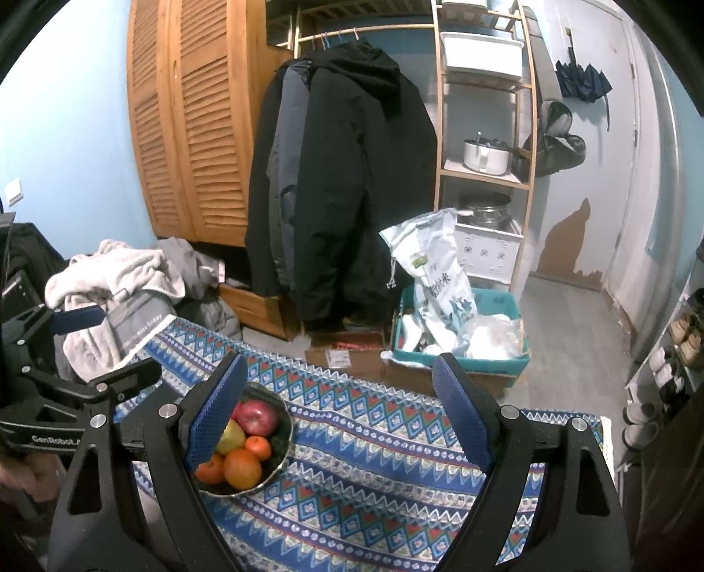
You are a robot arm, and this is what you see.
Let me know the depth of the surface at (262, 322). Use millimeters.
1093 millimeters

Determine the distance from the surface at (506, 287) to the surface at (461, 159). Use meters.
0.479 meters

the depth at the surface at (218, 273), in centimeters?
110.6 centimeters

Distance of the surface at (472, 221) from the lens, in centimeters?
79.5 centimeters

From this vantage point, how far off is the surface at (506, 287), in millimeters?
754 millimeters

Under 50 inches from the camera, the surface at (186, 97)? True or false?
true

